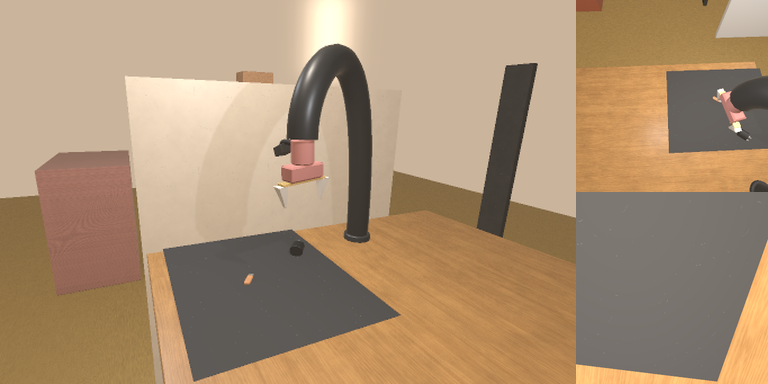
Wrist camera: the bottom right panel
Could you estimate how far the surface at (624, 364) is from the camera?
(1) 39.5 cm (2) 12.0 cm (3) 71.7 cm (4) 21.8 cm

1

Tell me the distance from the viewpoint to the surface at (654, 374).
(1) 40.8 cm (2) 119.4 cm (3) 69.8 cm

1

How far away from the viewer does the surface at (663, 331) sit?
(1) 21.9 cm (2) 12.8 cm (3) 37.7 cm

3

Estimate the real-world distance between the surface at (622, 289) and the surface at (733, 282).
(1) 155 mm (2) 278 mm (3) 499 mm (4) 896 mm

1

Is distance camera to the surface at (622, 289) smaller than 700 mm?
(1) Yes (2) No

1

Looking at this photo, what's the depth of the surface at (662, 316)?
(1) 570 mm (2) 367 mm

2

